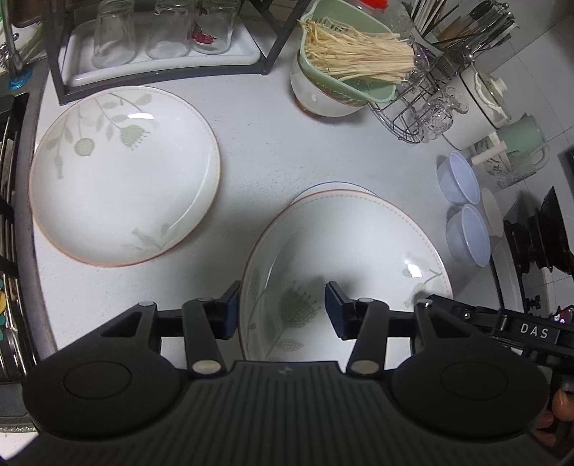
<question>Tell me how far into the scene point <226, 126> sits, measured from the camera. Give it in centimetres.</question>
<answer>28.9 cm</answer>
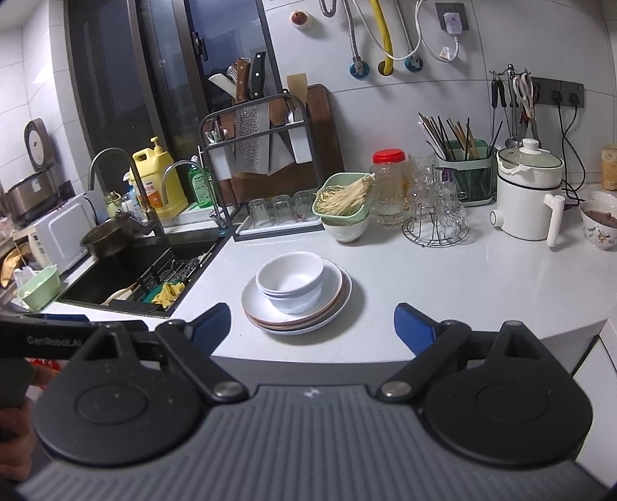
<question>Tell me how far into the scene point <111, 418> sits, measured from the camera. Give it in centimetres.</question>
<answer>3.7 cm</answer>
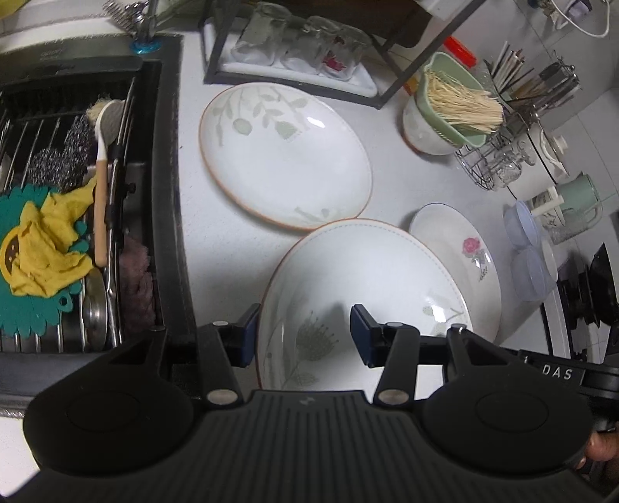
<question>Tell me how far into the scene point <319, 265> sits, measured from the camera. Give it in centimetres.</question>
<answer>18.1 cm</answer>
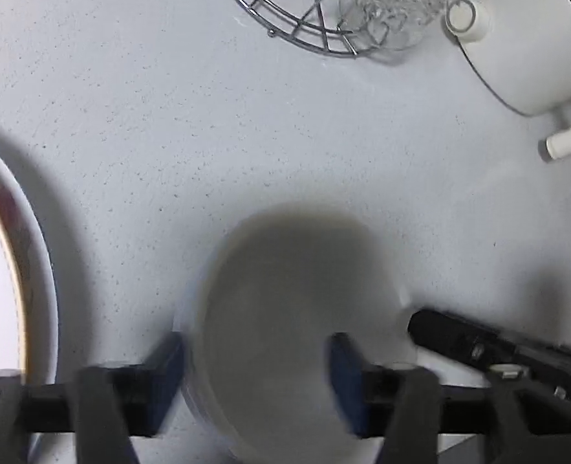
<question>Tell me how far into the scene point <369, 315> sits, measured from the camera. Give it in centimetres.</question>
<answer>20.4 cm</answer>
